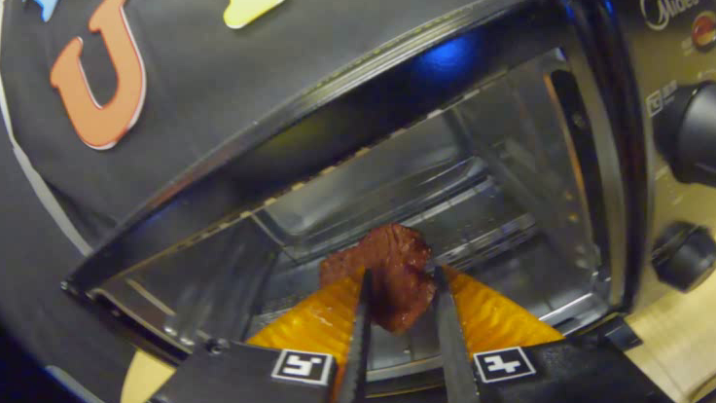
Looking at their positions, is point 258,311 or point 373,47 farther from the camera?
point 373,47

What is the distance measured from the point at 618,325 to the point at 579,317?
23 millimetres

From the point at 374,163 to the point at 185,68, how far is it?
1.249 feet

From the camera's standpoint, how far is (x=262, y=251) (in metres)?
0.318

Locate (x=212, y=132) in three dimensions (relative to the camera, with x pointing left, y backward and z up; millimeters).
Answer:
(243, -465, 117)

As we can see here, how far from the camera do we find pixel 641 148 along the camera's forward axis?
5.3cm

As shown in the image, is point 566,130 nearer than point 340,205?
Yes

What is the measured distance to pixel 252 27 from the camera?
0.389 metres

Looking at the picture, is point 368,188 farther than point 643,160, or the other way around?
point 368,188

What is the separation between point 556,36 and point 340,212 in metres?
0.292

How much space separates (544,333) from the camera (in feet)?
0.259

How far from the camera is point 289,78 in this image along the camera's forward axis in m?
0.425

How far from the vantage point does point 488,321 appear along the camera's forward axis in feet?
0.302

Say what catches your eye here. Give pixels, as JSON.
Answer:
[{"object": "black toaster oven", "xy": [453, 113]}]

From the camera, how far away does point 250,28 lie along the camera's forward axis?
15.36 inches

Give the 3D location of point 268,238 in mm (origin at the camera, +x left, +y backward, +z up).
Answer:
(100, -342, -49)

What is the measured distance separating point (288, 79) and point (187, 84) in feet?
0.607

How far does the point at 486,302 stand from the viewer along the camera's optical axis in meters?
0.105
